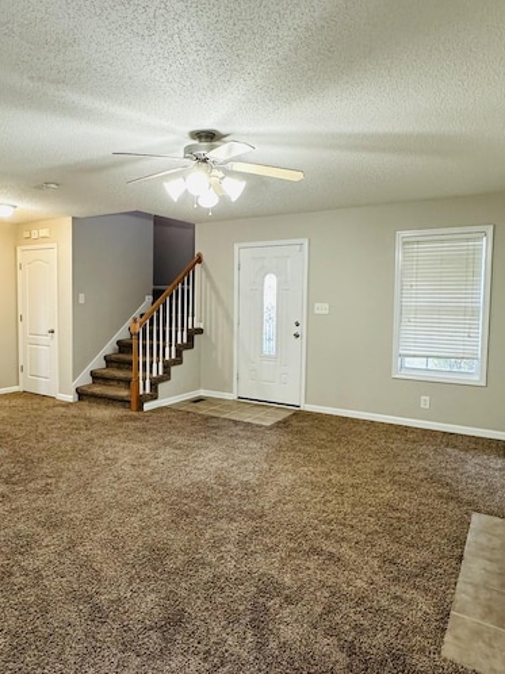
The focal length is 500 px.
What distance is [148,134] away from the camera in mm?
3130

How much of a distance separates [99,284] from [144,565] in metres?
4.90

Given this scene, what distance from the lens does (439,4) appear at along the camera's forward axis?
1833 millimetres

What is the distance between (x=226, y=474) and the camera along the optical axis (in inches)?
158

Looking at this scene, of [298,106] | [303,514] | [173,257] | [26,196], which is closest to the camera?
[298,106]

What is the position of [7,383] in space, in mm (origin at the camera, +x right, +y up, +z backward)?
(-3530, -667, -6857)

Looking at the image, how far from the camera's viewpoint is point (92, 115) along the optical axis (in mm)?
2771

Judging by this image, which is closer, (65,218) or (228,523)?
(228,523)

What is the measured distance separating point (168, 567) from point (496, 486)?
2622 mm

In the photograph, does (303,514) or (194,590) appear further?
(303,514)

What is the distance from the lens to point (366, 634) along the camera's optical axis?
221 centimetres

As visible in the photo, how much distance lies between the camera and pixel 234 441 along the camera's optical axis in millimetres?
4907

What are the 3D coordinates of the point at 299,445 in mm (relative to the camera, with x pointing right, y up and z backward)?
(424, -1031, -4827)

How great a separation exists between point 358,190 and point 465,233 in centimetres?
122

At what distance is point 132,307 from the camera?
7.46 meters

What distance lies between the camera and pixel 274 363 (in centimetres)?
643

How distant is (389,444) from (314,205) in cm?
262

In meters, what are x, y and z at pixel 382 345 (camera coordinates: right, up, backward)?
(1.41, -0.09, -5.71)

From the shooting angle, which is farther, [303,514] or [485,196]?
[485,196]

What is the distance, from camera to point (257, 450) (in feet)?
15.3

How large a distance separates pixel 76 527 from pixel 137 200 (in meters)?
3.51

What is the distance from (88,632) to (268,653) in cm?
76

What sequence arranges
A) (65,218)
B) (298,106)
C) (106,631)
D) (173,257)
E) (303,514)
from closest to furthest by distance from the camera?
(106,631) → (298,106) → (303,514) → (65,218) → (173,257)
